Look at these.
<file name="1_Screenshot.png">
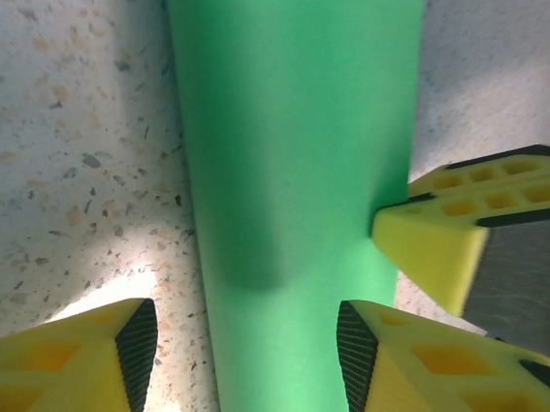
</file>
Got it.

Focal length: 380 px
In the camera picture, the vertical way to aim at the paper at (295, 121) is up.
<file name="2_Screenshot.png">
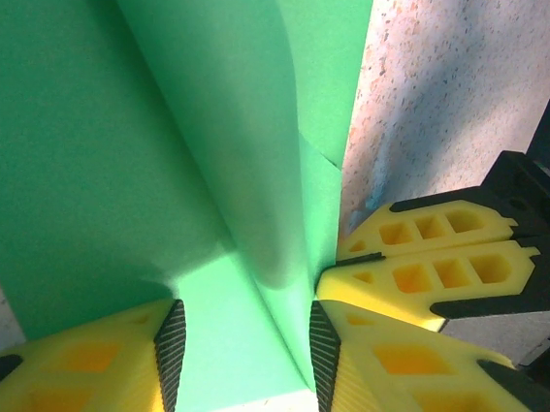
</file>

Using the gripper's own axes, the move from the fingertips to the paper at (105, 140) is 2.4 cm to the left, 4.9 cm up and 0.8 cm back.
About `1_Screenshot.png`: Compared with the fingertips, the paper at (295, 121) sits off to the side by 1.3 cm to the right.
